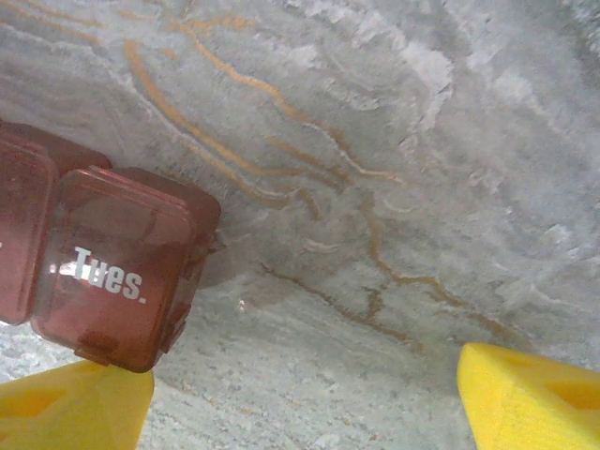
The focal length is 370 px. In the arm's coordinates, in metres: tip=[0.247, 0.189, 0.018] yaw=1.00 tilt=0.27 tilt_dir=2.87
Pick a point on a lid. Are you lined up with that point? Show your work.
Lid: pixel (124, 234)
Spot straight below the gripper: (307, 351)
Gap right in the image ≈ -0.035 m
Gap up in the image ≈ 0.037 m
Image right, in the arm's axes = (cos(yaw), sin(yaw)) = (cos(1.00), sin(1.00)) = (0.540, 0.841)
Image up, in the arm's axes = (-sin(yaw), cos(yaw)) = (-0.841, 0.540)
Move = gap right × image right + gap up × image up = -0.035 × (0.540, 0.841) + 0.037 × (-0.841, 0.540) = (-0.050, -0.009) m
Target = tip + move = (0.247, 0.189) + (-0.050, -0.009) = (0.197, 0.180) m
Distance to move = √((-0.050)² + (-0.009)²) = 0.051 m
Lined up (within 0.02 m)? 0.051 ≥ 0.02, so no
